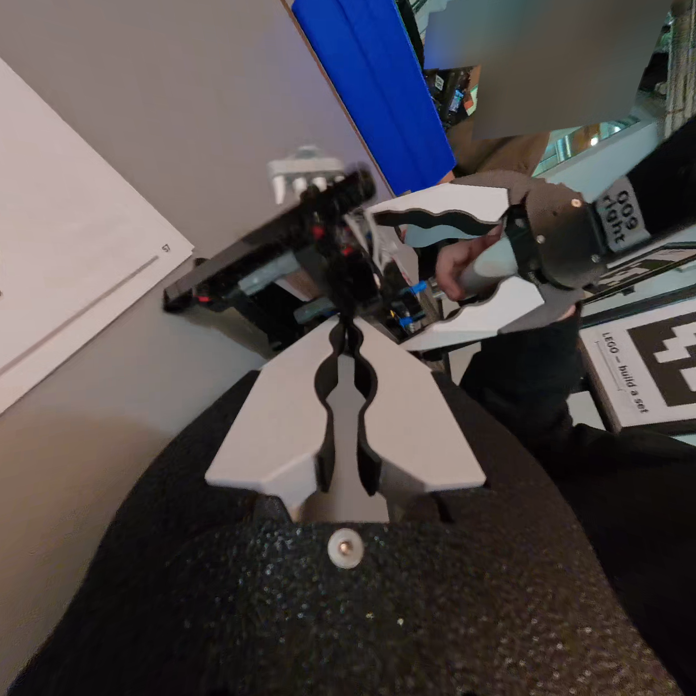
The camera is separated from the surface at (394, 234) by 41.0 centimeters.
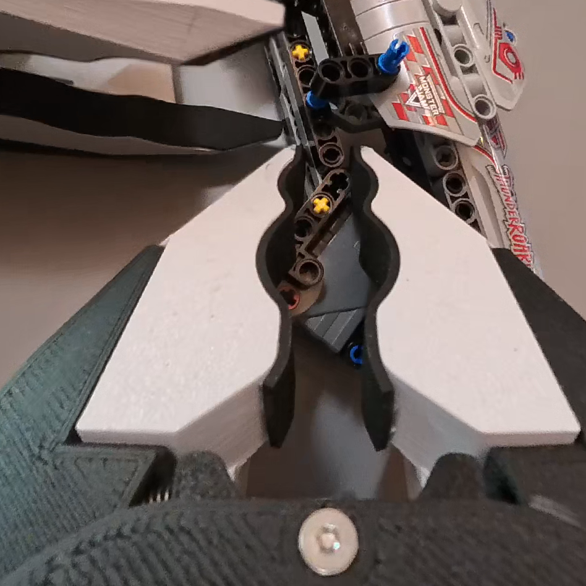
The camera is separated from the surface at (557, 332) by 7.7 centimeters.
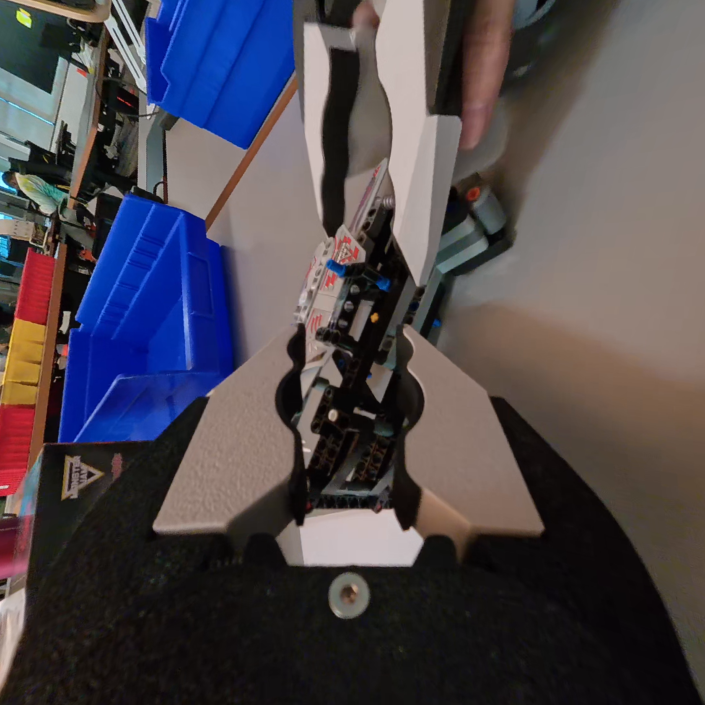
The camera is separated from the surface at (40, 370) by 145.3 centimeters.
